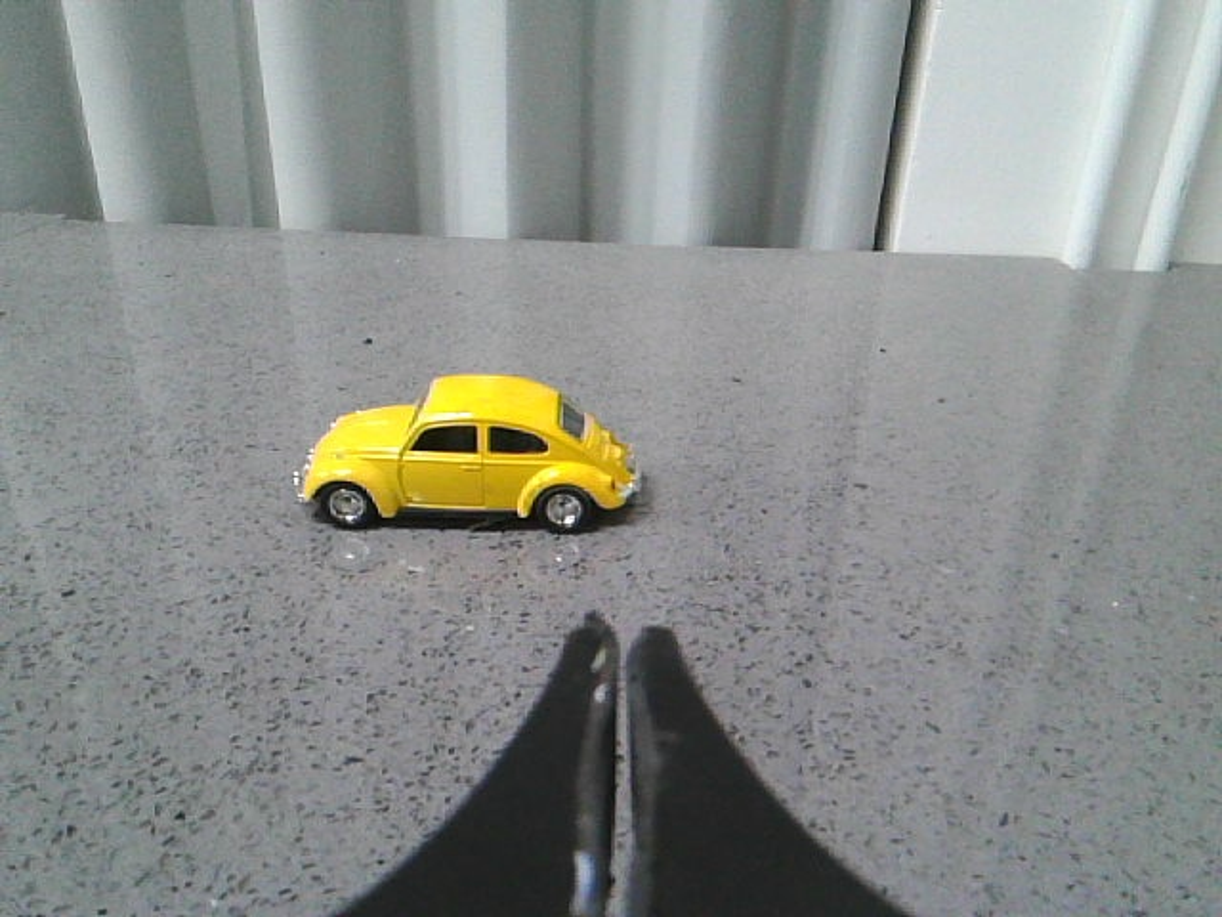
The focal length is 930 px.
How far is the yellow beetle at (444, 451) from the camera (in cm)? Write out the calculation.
Real span: about 10.4 cm
Edge pixels: (314, 448), (631, 456)
Span in pixels = sqrt((631 - 314)^2 + (456 - 448)^2) = 317 px
Distance = focal length * real span / span in pixels = 930 * 10.4 / 317 = 30.5 cm
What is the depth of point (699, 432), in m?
0.38
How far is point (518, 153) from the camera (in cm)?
62.8
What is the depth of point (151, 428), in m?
0.36
